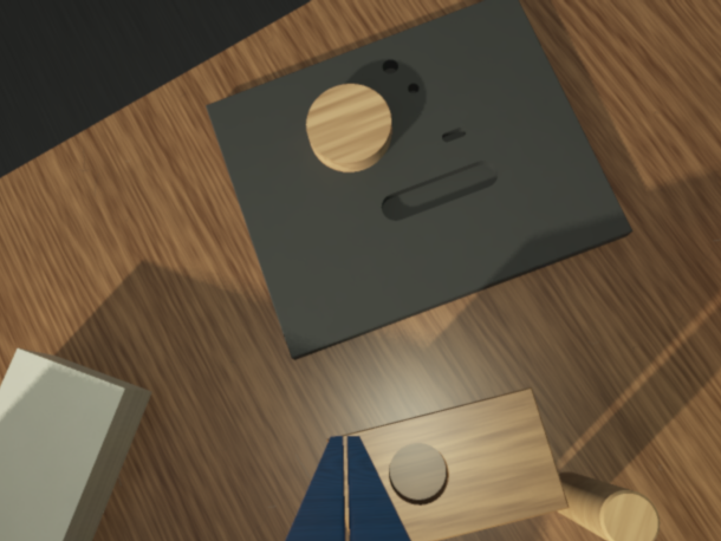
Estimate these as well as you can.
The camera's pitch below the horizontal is 76°.
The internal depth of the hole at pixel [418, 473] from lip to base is 1.6cm.
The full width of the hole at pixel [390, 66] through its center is 0.8cm.
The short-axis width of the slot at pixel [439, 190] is 1.3cm.
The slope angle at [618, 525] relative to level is 0°.
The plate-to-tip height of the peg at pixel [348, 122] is 1.1cm.
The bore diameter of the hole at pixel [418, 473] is 2.0cm.
